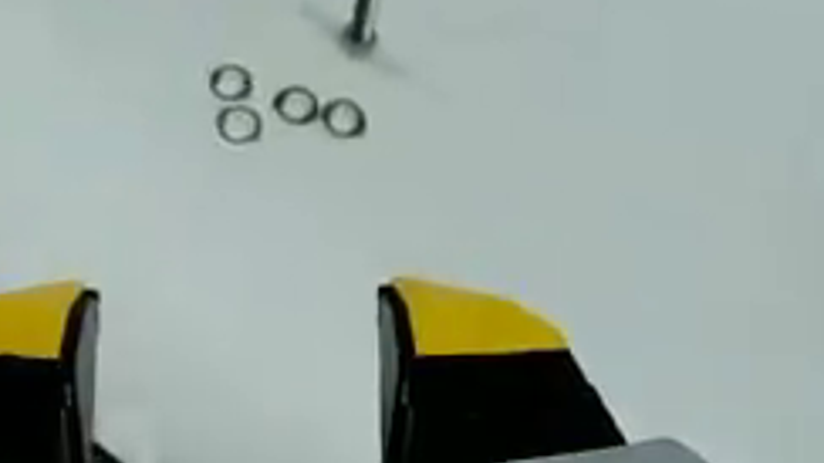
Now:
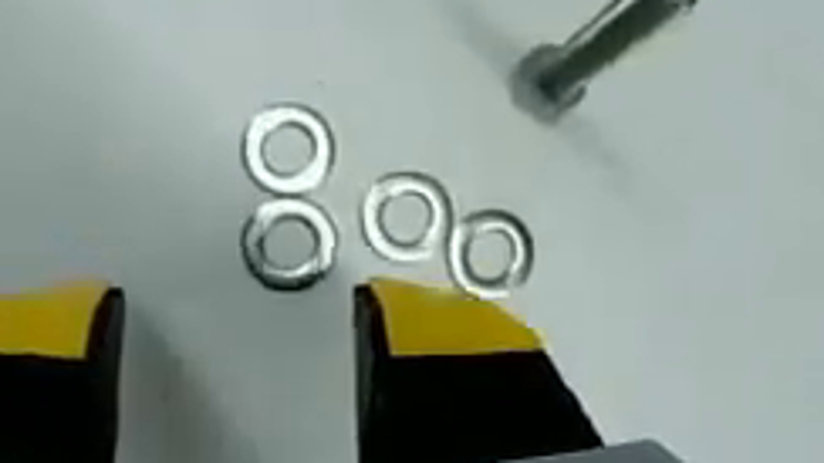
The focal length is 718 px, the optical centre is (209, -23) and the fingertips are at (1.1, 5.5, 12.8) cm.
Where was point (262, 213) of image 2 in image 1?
[222, 113]
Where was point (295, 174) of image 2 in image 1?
[236, 93]
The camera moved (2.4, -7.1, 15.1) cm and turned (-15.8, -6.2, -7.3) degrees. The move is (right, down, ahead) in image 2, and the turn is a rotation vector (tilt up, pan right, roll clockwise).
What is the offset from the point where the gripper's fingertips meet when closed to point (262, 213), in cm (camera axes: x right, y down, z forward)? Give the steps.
In image 1: (222, 113)
Lens distortion: small
Corrected for the turn = (222, 113) rotated by (15.8, 6.2, 7.3) degrees = (295, -81)
Shift in y = -81 - 213 = -294 px
Pixels from centre = -81 - (-23) = -58 px
Depth = (focal length * move down - pixels from centre * move ahead) / shift = (718 * (-7.1) - (-58) * 15.1) / (-294) = (-5097.8 - (-875.8)) / (-294) = -4222 / (-294) = 14.4 cm
Right of the camera ~ 1.1 cm
Down from the camera ~ 4.9 cm
From the fingertips = (right, down, depth) - fingertips = (1.1, 4.9, 14.4) - (1.1, 5.5, 12.8) = (0.0, -0.6, 1.6) cm
Would closing now pinch that exact spot? no
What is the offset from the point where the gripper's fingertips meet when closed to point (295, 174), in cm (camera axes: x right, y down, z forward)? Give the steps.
In image 1: (236, 93)
Lens distortion: small
Corrected for the turn = (236, 93) rotated by (15.8, 6.2, 7.3) degrees = (312, -98)
Shift in y = -98 - 174 = -272 px
Pixels from centre = -98 - (-23) = -75 px
Depth = (focal length * move down - pixels from centre * move ahead) / shift = (718 * (-7.1) - (-75) * 15.1) / (-272) = (-5097.8 - (-1132.5)) / (-272) = -3965.3 / (-272) = 14.6 cm
Right of the camera = (x - centre x) * depth / focal length = (295 - 209) * 14.6 / 718 = 1.7 cm
Down from the camera = (y - centre y) * depth / focal length = (174 - (-23)) * 14.6 / 718 = 4.0 cm
From the fingertips = (right, down, depth) - fingertips = (1.7, 4.0, 14.6) - (1.1, 5.5, 12.8) = (0.6, -1.5, 1.8) cm
Would closing now pinch that exact spot? no
